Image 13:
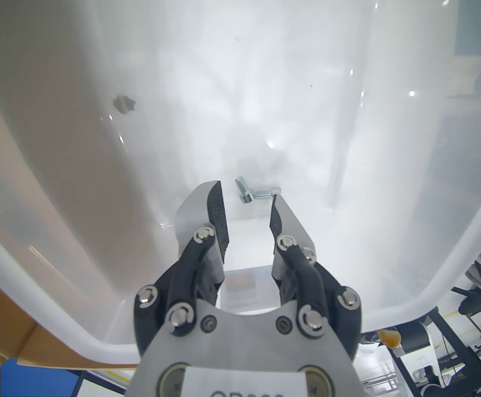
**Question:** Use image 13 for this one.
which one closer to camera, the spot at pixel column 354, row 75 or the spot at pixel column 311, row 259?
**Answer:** spot at pixel column 311, row 259

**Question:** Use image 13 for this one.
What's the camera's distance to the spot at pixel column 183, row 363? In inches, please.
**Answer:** 2.0

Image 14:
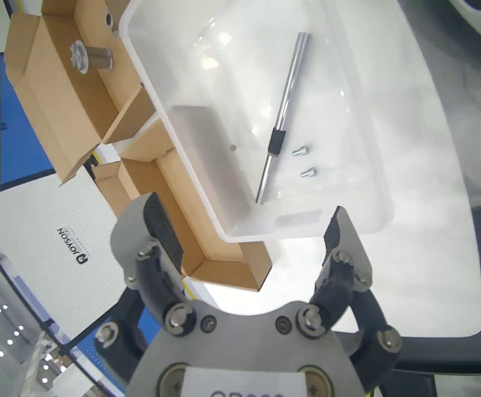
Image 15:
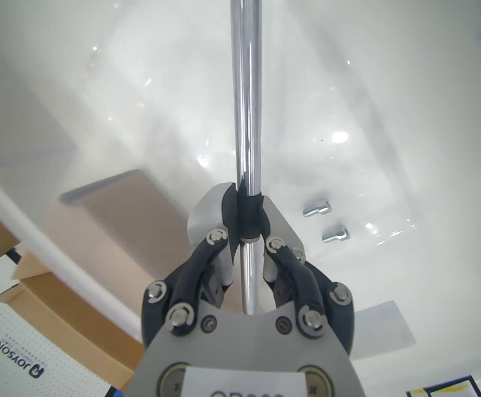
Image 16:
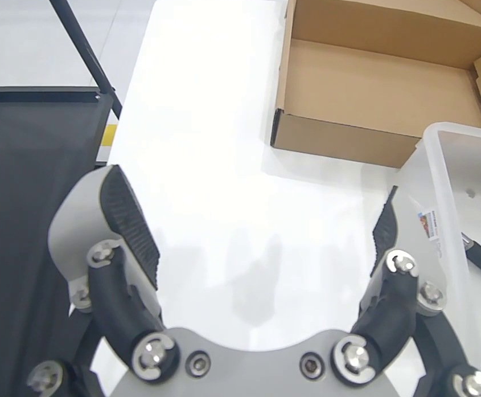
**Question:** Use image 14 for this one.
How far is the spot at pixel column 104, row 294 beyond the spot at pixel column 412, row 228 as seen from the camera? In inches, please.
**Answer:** 60.5

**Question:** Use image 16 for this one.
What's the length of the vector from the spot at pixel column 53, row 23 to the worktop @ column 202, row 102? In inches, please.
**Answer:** 63.8

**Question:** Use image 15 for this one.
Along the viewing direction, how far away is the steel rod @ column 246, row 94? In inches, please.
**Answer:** 3.8

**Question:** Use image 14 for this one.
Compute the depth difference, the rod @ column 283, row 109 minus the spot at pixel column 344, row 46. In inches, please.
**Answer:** 2.1

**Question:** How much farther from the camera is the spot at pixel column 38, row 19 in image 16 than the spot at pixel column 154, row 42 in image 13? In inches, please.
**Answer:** 49.5

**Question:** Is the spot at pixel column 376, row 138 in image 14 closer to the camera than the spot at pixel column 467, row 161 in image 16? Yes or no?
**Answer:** yes

